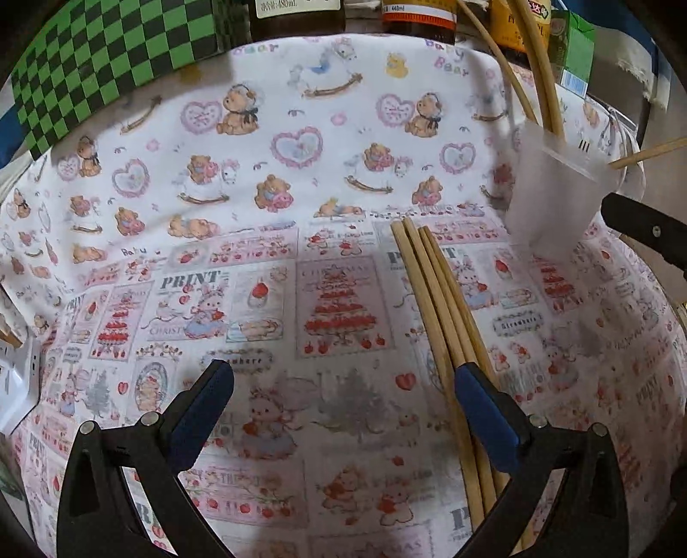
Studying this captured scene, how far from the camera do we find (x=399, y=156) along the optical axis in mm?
185

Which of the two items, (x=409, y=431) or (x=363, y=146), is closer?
(x=409, y=431)

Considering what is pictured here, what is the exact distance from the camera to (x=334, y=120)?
0.512ft

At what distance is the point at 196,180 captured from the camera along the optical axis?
0.543 ft

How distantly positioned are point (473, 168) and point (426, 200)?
56 mm

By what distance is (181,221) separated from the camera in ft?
0.619

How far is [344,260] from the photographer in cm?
18.4

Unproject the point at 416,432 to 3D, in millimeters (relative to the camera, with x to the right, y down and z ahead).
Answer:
(36, 70, 109)

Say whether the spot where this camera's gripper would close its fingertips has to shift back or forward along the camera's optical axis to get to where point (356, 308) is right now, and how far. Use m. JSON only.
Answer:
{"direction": "forward", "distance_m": 0.027}

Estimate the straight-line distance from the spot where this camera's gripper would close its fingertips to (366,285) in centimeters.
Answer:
5.4

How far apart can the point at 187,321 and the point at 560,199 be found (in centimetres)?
28.0

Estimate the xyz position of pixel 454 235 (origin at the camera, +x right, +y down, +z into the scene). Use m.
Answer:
(0.092, -0.041, 0.199)

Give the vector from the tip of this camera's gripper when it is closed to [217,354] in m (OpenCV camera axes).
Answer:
(-0.073, 0.005, 0.008)

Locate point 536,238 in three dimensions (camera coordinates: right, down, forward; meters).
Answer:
(0.164, -0.040, 0.176)

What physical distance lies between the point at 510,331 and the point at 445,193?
14.0cm

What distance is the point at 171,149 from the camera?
5.47 inches

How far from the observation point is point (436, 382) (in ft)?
0.409

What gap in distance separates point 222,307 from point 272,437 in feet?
0.294

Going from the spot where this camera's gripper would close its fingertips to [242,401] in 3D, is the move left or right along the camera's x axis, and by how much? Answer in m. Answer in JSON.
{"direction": "left", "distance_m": 0.051}

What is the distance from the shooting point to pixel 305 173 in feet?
0.608

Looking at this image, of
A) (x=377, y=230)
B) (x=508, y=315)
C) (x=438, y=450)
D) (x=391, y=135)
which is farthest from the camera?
(x=377, y=230)

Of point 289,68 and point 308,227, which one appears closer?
point 289,68

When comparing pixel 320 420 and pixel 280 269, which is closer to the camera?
pixel 320 420

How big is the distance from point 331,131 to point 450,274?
0.130 metres

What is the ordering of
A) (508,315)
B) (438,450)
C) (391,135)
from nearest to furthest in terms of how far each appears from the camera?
(438,450), (508,315), (391,135)

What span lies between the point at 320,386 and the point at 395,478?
6.0 centimetres

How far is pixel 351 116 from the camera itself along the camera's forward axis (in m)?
0.155
